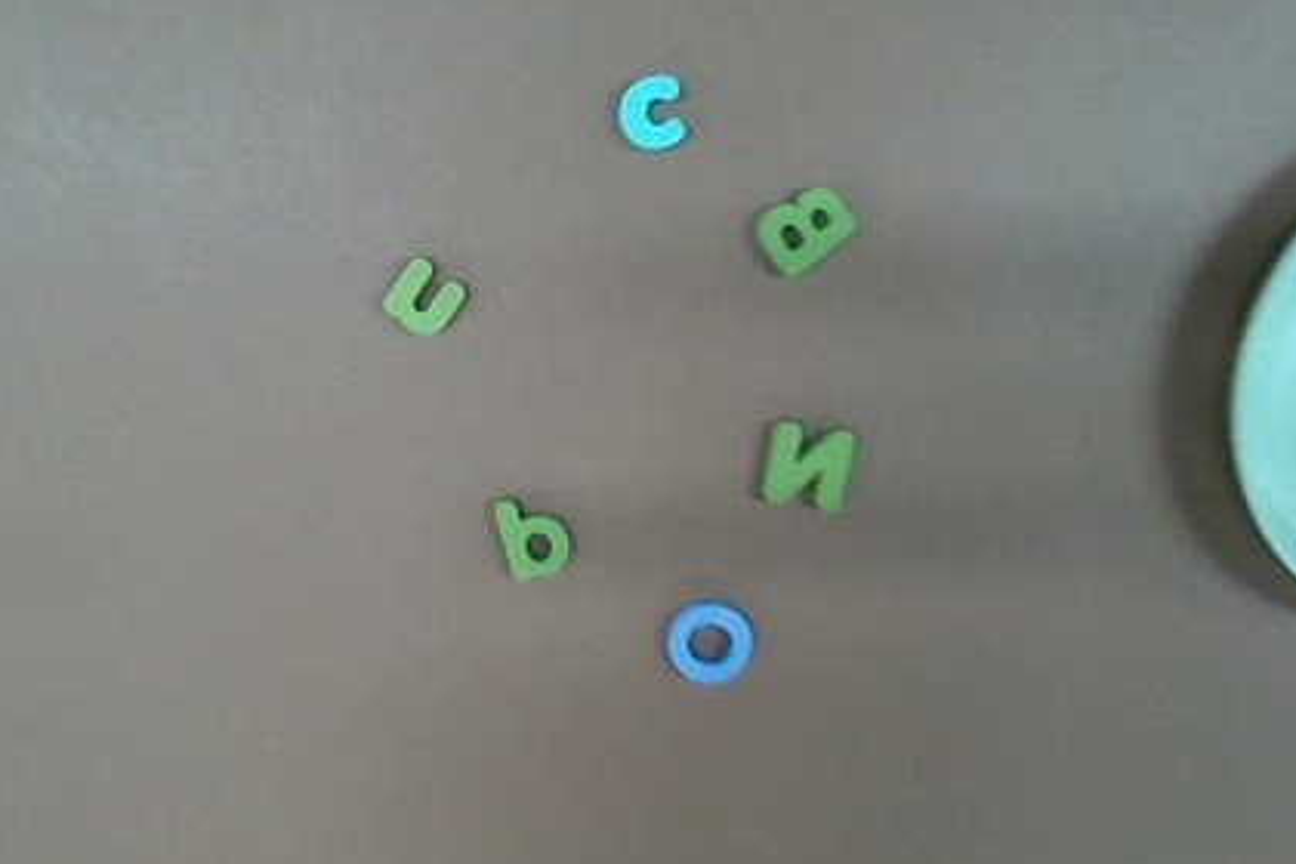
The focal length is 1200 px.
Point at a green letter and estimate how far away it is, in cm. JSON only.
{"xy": [794, 464], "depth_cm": 45.6}
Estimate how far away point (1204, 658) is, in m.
0.485
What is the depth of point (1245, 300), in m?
0.448
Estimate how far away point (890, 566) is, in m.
0.474
